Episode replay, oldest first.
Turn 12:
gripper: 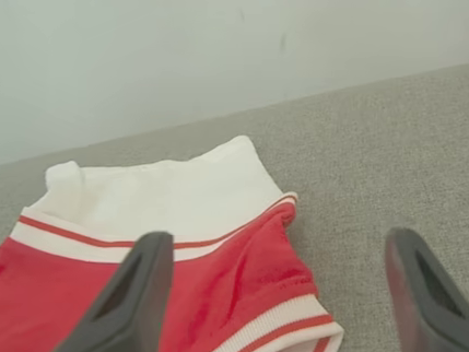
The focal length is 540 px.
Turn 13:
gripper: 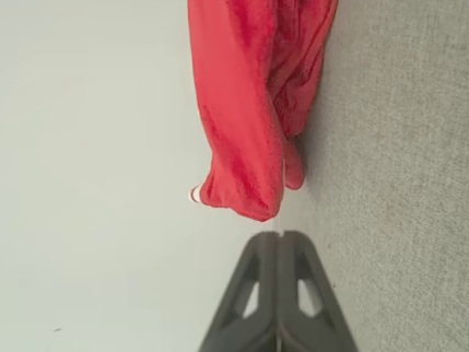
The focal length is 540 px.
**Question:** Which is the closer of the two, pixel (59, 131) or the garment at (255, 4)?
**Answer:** the garment at (255, 4)

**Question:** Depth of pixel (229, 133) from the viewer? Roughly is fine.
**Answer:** approximately 29 cm

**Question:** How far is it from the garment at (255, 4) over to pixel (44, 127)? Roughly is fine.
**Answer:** approximately 38 cm

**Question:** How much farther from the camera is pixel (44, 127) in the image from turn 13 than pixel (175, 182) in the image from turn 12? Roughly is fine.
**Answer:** 27 cm

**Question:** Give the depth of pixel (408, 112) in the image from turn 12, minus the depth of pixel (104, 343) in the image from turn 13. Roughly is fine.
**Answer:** -39 cm

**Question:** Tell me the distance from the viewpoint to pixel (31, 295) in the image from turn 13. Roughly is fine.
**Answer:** approximately 66 cm

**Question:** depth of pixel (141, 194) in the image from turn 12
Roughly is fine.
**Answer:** approximately 30 cm

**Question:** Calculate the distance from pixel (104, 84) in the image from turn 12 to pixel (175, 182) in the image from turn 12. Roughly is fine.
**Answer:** approximately 33 cm

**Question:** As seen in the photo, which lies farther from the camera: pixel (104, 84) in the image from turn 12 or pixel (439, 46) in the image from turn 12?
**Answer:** pixel (104, 84) in the image from turn 12

